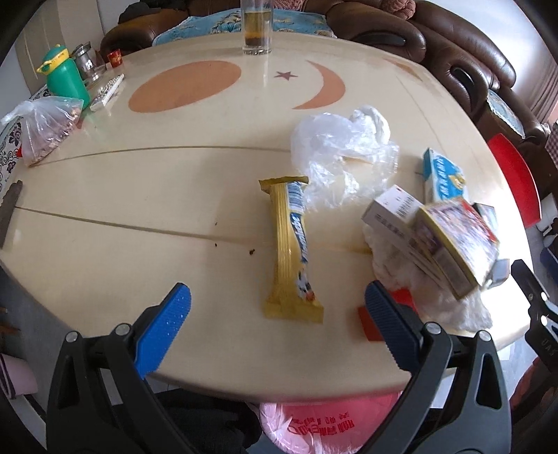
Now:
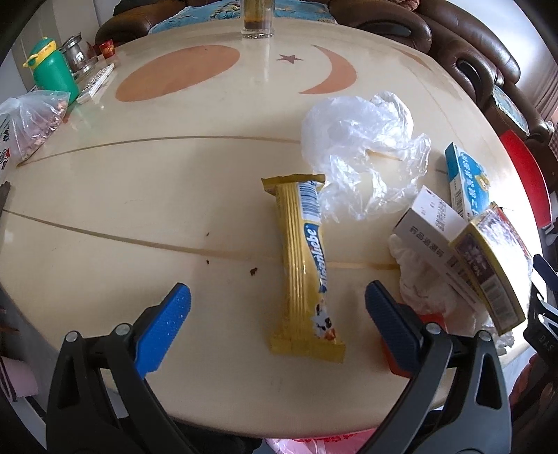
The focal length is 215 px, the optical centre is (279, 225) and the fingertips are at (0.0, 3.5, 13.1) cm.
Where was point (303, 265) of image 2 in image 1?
[288, 244]
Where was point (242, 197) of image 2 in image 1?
[243, 195]
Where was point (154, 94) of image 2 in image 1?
[164, 106]
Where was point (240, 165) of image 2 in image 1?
[241, 169]
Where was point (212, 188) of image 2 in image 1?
[218, 188]
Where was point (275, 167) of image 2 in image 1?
[270, 171]
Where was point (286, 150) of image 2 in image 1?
[279, 157]
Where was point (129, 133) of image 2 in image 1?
[142, 141]
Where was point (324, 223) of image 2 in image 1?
[306, 213]
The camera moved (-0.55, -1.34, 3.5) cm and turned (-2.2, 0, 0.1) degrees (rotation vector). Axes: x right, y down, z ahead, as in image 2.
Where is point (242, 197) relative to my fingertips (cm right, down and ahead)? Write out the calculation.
Match in image 1: (243, 195)
Lens distortion: small
Corrected for the turn = (243, 195) rotated by (2.2, 0, -0.1) degrees = (243, 187)
Parallax in y = 187 − 197 = -10 px
Pixels from centre = 187 − 225 = -38 px
Depth = (focal length × move down − pixels from centre × move ahead) ÷ parallax = (215 × (-1.34) − (-38) × 3.5) ÷ (-10) = (-288.1 − (-133)) ÷ (-10) = -155.1 ÷ (-10) = 15.5 cm
Right of the camera = (x − centre x) × depth ÷ focal length = (242 − 279) × 15.5 ÷ 215 = -2.7 cm
Down from the camera = (y − centre y) × depth ÷ focal length = (197 − 225) × 15.5 ÷ 215 = -2.0 cm
From the fingertips = (right, down, depth) − fingertips = (-2.7, -2.0, 15.5) − (0.0, 3.5, 13.1) = (-2.7, -5.5, 2.4) cm
Between the fingers? no
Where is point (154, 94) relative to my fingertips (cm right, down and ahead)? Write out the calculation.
Match in image 1: (164, 106)
Lens distortion: too large to triangulate
Estimated depth ≈ 20.4 cm
Right of the camera ≈ -16.0 cm
Down from the camera ≈ -16.9 cm
From the fingertips = (right, down, depth) − fingertips = (-16.0, -16.9, 20.4) − (0.0, 3.5, 13.1) = (-16.0, -20.4, 7.3) cm
Between the fingers? no
